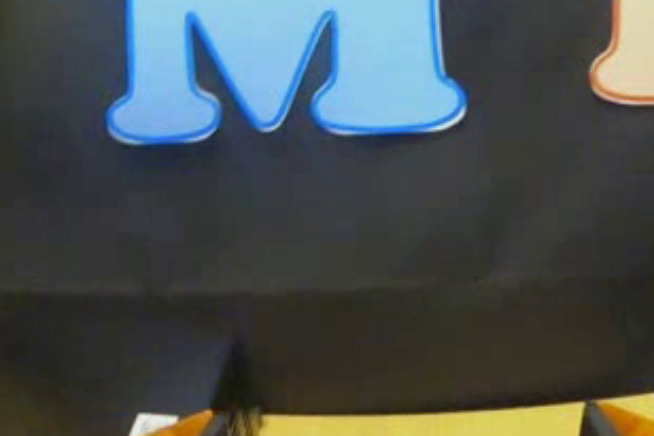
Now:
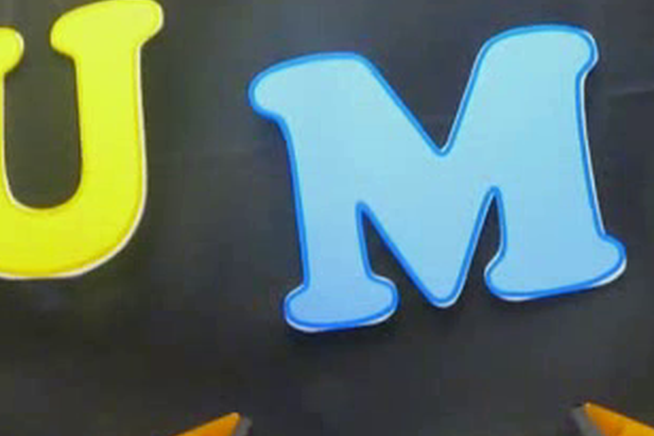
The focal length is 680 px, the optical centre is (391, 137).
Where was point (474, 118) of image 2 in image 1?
out of view
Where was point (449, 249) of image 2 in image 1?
[276, 71]
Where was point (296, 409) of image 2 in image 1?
[109, 227]
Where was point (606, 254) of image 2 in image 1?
[443, 97]
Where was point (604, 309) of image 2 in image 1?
[435, 159]
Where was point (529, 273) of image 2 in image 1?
[358, 106]
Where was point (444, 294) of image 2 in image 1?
[268, 118]
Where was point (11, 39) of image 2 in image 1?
out of view
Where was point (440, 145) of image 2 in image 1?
out of view
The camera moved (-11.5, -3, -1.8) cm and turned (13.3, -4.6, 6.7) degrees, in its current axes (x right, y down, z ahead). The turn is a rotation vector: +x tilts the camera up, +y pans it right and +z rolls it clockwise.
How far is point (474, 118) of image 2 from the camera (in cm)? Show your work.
In image 1: out of view, so can't triangulate
Estimated depth ≈ 65.7 cm
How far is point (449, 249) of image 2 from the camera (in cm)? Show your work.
In image 1: (276, 71)
Lens distortion: too large to triangulate
Estimated depth ≈ 64.2 cm
